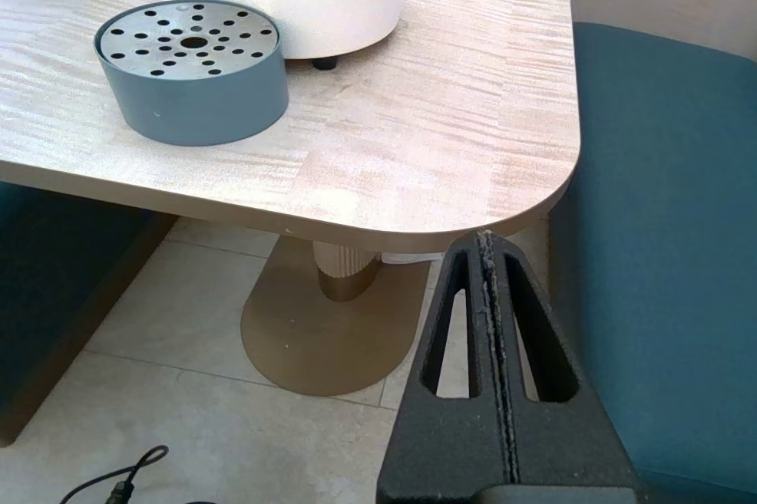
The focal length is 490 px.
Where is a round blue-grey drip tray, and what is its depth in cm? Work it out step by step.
Position in the image: (186, 51)
Edges: (111, 85), (281, 58)
Size in pixels = √((281 − 111)² + (85 − 58)²) = 172 px
Actual size ≈ 11.0 cm
Depth = focal length × actual size ÷ size in pixels = 490 × 11.0 ÷ 172 = 31.3 cm
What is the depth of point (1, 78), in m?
0.38
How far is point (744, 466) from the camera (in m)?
0.57
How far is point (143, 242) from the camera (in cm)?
110.6
